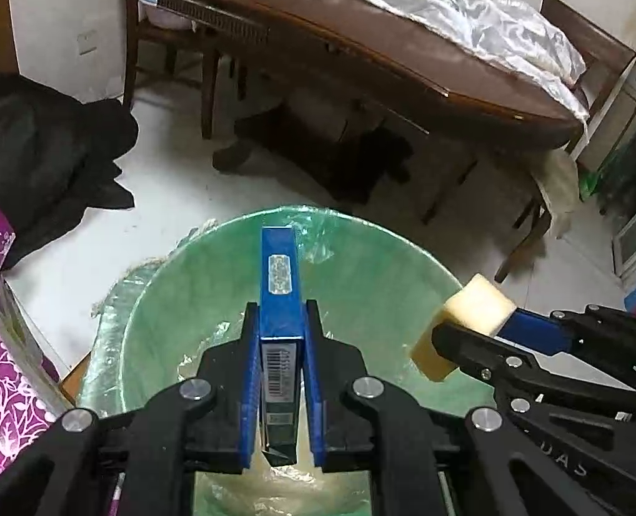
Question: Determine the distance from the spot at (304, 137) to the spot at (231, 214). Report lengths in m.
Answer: Roughly 0.347 metres.

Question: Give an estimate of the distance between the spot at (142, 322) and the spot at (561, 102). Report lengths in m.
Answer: My estimate is 0.779 metres.

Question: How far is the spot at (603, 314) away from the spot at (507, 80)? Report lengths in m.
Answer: approx 0.569 metres

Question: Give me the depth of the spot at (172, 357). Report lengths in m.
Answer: Close to 0.246 metres.

